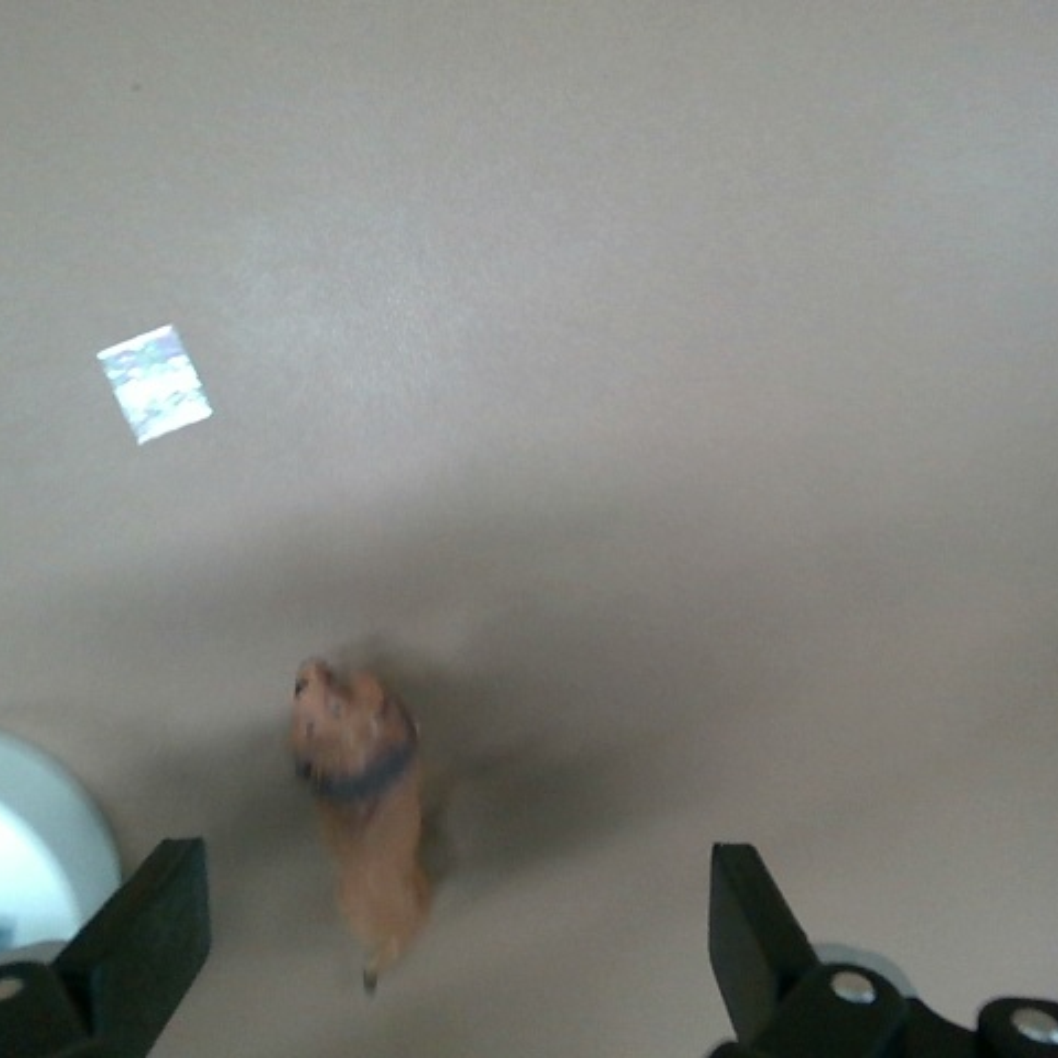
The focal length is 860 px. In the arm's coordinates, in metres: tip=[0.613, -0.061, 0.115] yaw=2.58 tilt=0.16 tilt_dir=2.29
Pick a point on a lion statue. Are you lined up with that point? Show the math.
Lion statue: pixel (366, 805)
Spot straight below the gripper: (429, 679)
Error right in the picture ≈ -0.020 m
Error up in the picture ≈ -0.016 m
Picture right, in the arm's axes = (cos(yaw), sin(yaw)) = (cos(2.58), sin(2.58)) = (-0.846, 0.533)
Picture up, in the arm's axes = (-sin(yaw), cos(yaw)) = (-0.533, -0.846)
Move = error right · picture right + error up · picture up = -0.020 · (-0.846, 0.533) + (-0.016) · (-0.533, -0.846) = (0.025, 0.003) m
New position = tip + move = (0.613, -0.061) + (0.025, 0.003) = (0.638, -0.058) m
Length of the move = √(0.025² + 0.003²) = 0.025 m
Lined up (within 0.02 m)? 0.025 ≥ 0.02, so no
